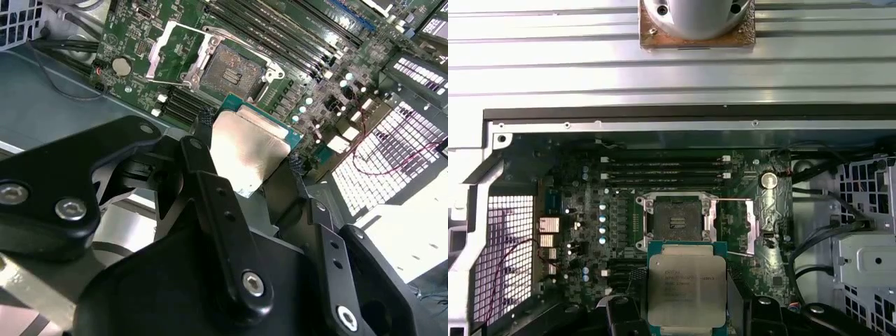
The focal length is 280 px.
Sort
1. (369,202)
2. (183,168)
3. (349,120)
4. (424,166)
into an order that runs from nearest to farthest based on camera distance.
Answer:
(183,168) < (424,166) < (369,202) < (349,120)

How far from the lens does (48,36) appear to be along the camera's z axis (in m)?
0.310

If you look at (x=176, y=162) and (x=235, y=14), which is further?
(x=235, y=14)

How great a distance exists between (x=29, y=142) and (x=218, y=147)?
161 millimetres

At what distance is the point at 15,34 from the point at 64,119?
95 mm

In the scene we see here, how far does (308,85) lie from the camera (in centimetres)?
31.9

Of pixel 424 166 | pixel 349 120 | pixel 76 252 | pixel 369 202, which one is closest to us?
pixel 76 252

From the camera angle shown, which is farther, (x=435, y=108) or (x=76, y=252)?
(x=435, y=108)

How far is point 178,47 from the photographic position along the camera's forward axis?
11.78 inches

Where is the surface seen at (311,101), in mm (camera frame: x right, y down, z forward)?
(103, -75, 323)

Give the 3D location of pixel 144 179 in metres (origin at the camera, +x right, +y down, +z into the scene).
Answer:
(-0.030, 0.005, 0.107)

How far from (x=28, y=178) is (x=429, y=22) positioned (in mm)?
330

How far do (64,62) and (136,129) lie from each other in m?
0.295

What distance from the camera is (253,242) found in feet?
0.241

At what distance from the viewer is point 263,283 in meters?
0.064

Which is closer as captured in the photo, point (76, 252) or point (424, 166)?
point (76, 252)

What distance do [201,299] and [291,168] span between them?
9.9cm

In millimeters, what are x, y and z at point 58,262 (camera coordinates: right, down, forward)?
(-36, 21, 60)

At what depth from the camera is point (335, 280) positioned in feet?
0.251

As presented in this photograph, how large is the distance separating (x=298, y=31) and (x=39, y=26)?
27.5 centimetres

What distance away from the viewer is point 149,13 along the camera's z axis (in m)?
0.270

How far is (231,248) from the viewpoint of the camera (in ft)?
0.221

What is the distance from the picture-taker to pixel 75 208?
0.063m
